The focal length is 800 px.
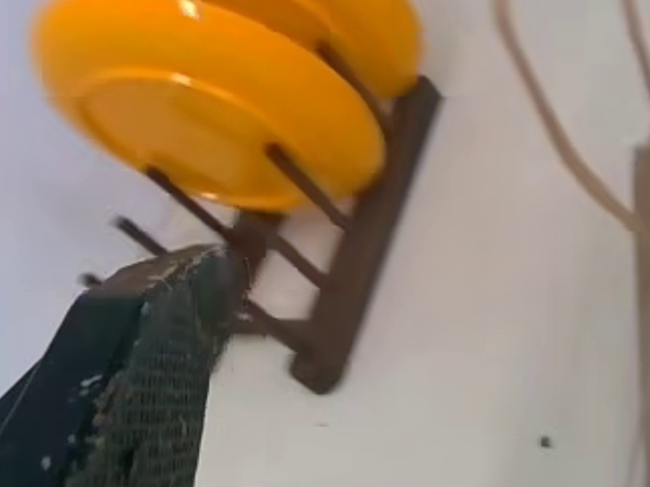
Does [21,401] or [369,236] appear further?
[369,236]

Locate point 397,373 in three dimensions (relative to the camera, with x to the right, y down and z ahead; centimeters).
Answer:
(3.5, 6.2, 38.5)

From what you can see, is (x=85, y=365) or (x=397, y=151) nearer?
(x=85, y=365)

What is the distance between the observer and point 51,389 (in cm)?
6.9

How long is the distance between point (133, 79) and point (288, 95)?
0.256 feet

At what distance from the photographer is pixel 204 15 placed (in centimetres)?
35.2

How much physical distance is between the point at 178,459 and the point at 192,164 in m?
0.392

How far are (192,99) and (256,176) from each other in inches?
2.99

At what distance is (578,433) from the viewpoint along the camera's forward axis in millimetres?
307

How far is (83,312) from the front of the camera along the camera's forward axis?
3.10 inches

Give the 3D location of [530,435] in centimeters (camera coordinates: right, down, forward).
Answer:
(8.2, 7.7, 31.9)

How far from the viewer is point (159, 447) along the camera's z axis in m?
0.080

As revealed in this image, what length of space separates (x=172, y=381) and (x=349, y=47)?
0.381 meters

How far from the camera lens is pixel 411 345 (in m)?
0.389

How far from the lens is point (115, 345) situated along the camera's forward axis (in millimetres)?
73

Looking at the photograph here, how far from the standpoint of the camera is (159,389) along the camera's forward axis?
0.080 m

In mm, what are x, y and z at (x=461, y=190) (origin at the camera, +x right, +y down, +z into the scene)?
(74, -29, 429)

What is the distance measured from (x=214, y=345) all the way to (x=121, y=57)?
0.314 metres

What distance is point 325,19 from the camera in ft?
1.393

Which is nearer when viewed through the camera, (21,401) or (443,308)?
(21,401)
